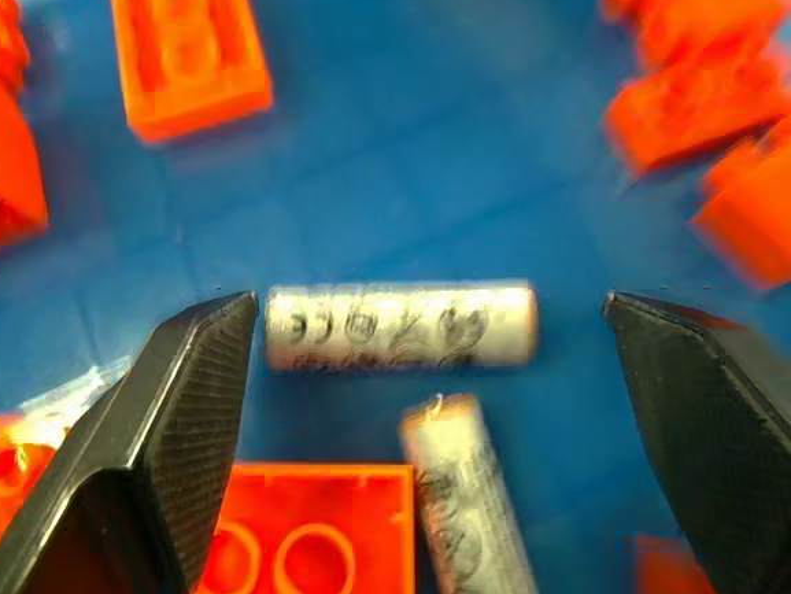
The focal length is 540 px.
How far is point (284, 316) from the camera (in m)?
0.107
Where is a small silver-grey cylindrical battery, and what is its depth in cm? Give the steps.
Location: (399, 325)
Opposite edges: (264, 329), (536, 322)
Size in the image = sqrt((536 - 264)**2 + (329 - 322)**2) = 272 px
Real size ~ 5.2 cm
Distance from the camera = focal length * real size / size in the image = 540 * 5.2 / 272 = 10.3 cm
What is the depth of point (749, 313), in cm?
10.5
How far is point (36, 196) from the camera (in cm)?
12.5
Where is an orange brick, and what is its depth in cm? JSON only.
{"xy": [313, 527], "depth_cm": 9.0}
